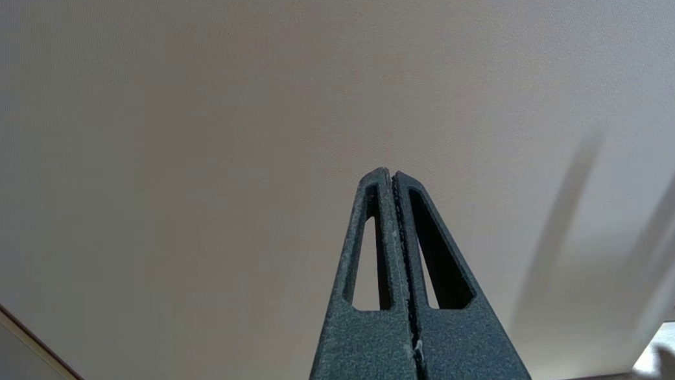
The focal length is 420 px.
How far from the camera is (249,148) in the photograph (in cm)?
43.4

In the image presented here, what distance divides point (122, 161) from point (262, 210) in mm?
154

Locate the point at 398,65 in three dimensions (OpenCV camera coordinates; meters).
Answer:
(0.054, -0.111, 0.377)

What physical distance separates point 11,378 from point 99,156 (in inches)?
22.75

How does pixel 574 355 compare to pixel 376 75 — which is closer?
pixel 376 75

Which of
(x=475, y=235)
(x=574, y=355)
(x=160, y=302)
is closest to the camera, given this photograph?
(x=475, y=235)

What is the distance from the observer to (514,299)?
602 mm

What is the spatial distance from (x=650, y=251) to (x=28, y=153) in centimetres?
74.6

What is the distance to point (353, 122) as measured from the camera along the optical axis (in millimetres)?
414

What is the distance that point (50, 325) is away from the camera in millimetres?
641

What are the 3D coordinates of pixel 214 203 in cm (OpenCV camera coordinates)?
(-13.9, 1.5, 48.2)

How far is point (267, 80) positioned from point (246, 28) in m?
0.047

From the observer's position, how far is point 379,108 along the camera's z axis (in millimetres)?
405

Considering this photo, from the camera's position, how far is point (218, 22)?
356 millimetres

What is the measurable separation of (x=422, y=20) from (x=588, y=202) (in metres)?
0.301

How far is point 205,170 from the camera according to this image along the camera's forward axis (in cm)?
45.2

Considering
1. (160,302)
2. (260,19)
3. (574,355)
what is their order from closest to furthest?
1. (260,19)
2. (160,302)
3. (574,355)

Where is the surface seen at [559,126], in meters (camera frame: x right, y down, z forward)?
(0.223, -0.064, 0.416)

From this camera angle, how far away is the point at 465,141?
16.84 inches

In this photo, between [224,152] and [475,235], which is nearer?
[224,152]

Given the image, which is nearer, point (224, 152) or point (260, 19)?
point (260, 19)

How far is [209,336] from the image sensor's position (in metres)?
0.656

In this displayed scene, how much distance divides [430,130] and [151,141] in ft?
0.916
